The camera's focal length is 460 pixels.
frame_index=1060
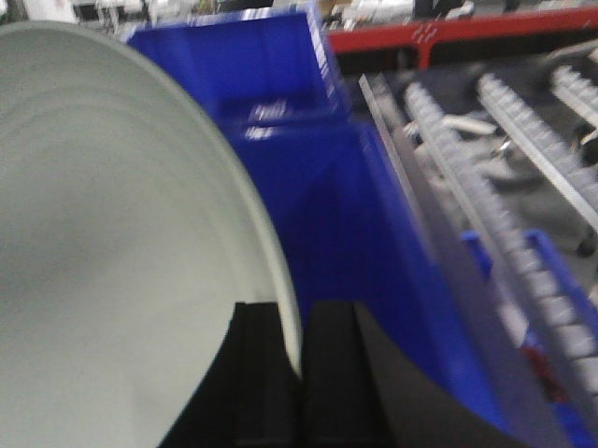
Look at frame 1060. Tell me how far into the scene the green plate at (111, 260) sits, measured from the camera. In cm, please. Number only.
19.4
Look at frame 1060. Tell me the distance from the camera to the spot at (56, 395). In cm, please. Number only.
18.5
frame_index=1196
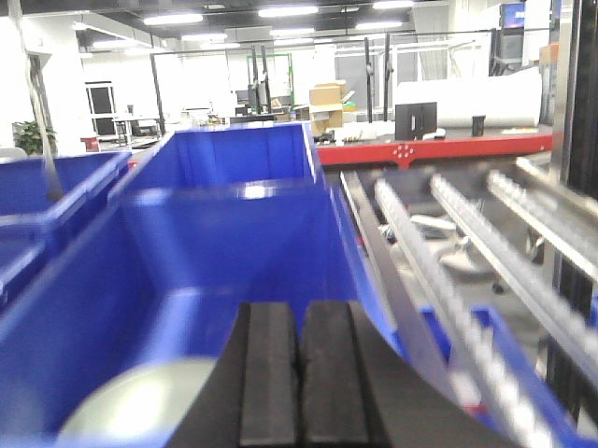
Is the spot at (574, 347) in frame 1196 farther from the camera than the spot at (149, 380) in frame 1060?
Yes.
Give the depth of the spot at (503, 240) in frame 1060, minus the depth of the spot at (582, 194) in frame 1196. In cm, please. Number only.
-46.9
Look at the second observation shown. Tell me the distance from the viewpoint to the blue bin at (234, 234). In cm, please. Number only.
72.8
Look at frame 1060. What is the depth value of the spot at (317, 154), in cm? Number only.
50.7
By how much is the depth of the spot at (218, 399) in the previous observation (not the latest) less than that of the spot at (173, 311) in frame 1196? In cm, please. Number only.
63.5
